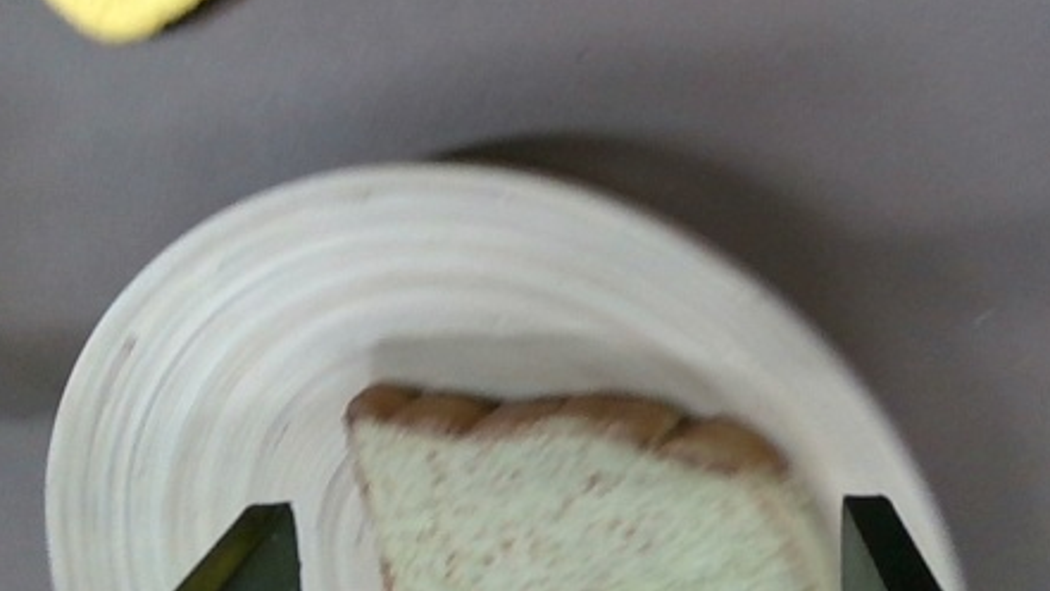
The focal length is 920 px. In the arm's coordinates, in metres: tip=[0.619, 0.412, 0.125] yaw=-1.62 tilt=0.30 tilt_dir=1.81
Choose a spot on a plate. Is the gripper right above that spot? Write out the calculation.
Plate: pixel (210, 384)
Spot straight below the gripper: (686, 332)
Gap right in the picture ~ -0.158 m
Gap up in the picture ~ -0.032 m
Picture right, in the arm's axes = (cos(yaw), sin(yaw)) = (cos(-1.62), sin(-1.62)) = (-0.049, -0.999)
Picture up, in the arm's axes = (-sin(yaw), cos(yaw)) = (0.999, -0.049)
Move = gap right * picture right + gap up * picture up = -0.158 * (-0.049, -0.999) + (-0.032) * (0.999, -0.049) = (-0.024, 0.159) m
New position = tip + move = (0.619, 0.412) + (-0.024, 0.159) = (0.595, 0.571) m
Distance to move = sqrt((-0.024)**2 + 0.159**2) = 0.161 m
Lined up (within 0.02 m)? 0.161 >= 0.02, so no
